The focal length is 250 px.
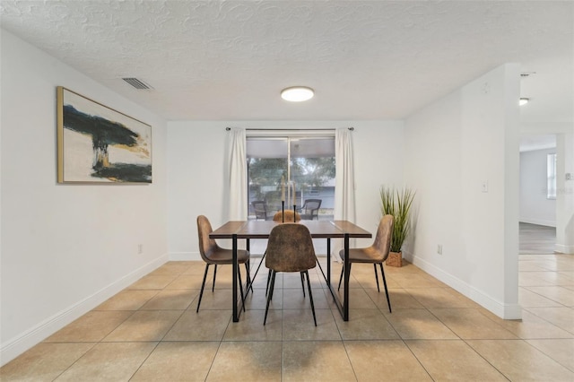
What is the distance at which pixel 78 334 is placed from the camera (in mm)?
2080

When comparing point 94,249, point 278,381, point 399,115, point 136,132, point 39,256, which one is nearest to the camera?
point 278,381

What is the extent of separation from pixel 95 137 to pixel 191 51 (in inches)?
55.4

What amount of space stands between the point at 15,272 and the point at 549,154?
36.9ft

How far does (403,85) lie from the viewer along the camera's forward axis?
2768 mm

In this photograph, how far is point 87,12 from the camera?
1595mm

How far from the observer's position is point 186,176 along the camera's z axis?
421cm

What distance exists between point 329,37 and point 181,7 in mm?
1023

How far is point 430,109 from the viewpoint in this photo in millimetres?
3434

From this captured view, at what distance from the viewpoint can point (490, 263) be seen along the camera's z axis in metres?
2.46

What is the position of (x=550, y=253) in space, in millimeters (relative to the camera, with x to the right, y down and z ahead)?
(4746, 1124, 4480)

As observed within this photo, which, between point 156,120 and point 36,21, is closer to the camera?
point 36,21

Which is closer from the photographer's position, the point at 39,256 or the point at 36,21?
the point at 36,21

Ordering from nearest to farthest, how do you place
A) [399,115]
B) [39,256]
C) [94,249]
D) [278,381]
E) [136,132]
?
[278,381] < [39,256] < [94,249] < [136,132] < [399,115]

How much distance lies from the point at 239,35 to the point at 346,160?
280 cm

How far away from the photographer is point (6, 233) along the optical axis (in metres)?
1.76

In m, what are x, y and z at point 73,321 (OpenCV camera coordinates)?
(-1.95, 1.19, 2.26)

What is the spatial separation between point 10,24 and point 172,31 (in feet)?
3.56

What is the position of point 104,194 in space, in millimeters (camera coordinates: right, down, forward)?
(-2007, 35, 2732)

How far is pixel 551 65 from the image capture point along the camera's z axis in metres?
2.36

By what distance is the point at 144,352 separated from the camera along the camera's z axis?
1.84 meters

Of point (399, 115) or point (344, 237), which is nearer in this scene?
point (344, 237)

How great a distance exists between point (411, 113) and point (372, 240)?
7.18 ft
